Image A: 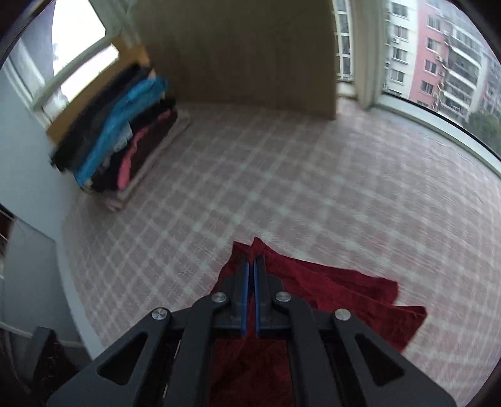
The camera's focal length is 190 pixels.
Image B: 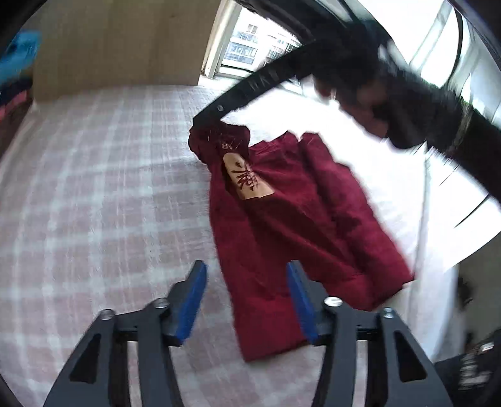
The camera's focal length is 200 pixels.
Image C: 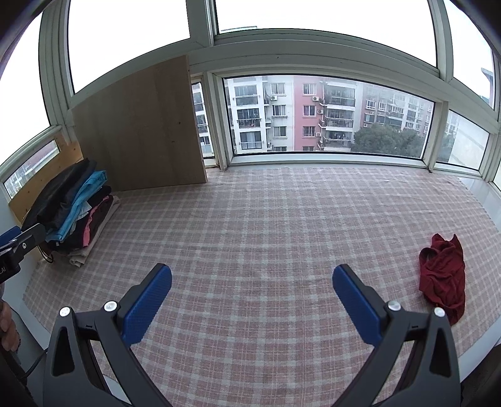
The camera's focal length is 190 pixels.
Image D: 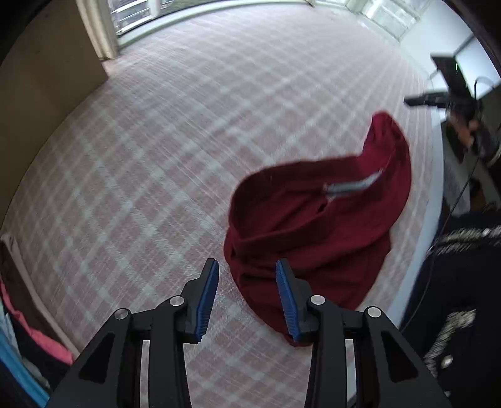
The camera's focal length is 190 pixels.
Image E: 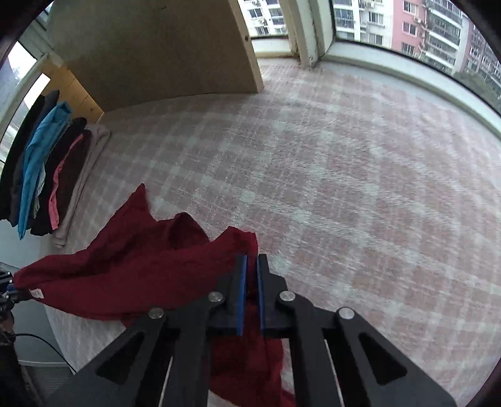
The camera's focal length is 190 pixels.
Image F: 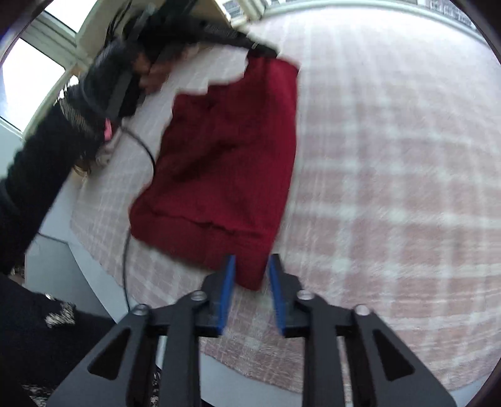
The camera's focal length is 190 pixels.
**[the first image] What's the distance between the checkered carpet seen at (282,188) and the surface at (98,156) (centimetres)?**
around 31.0 cm

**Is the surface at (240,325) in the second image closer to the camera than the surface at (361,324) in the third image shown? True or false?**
false

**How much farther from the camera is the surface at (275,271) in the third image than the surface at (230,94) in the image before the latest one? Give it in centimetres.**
11.0 cm

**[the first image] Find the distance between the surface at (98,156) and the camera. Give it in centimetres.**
around 24.5 cm

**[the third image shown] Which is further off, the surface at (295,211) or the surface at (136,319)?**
the surface at (295,211)

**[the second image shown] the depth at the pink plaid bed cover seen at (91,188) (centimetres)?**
around 14.8 cm

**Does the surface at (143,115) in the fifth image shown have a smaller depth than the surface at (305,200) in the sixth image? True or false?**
false

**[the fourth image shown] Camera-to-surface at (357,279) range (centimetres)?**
around 18.6 cm

